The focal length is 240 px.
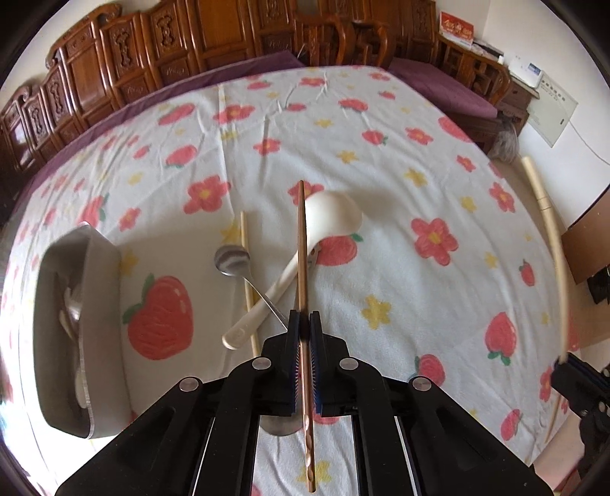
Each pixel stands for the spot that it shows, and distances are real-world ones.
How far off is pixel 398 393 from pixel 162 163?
351mm

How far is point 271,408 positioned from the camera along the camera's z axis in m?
0.067

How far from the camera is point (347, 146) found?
0.262m

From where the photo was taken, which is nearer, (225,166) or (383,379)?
(383,379)

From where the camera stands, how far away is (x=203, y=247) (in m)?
0.204

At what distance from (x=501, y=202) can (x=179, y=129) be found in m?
0.500

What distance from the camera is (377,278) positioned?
188 millimetres

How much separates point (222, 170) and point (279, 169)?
6.8 cm

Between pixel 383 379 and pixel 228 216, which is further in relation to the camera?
pixel 228 216

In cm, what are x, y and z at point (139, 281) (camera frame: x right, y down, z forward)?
(-16.3, 2.1, 18.9)

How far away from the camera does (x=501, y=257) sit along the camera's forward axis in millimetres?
194

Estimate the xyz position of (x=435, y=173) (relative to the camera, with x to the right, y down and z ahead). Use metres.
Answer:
(0.162, -0.107, 0.245)

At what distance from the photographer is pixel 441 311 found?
0.569 ft

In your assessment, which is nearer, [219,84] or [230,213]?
[230,213]

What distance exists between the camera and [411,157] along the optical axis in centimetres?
25.6

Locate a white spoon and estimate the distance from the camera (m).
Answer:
[333,215], 0.188 m

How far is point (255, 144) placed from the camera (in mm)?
266

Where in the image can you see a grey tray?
(101,305)

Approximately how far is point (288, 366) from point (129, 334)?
0.598 feet
